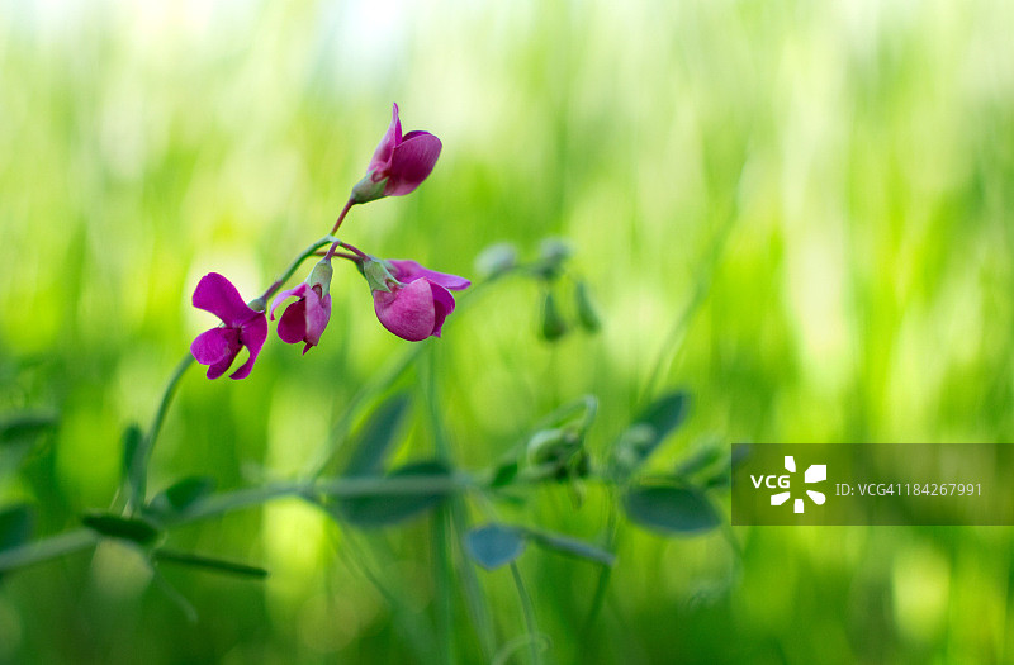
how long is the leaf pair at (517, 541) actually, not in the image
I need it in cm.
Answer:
2.7 centimeters
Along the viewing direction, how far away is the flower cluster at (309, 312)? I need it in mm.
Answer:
182 millimeters
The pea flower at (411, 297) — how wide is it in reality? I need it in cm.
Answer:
1.3 centimeters
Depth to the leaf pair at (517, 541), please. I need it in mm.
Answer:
241 millimeters
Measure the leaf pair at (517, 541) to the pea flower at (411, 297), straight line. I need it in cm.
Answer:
7.4 centimeters
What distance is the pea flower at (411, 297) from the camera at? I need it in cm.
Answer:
18.3 centimeters
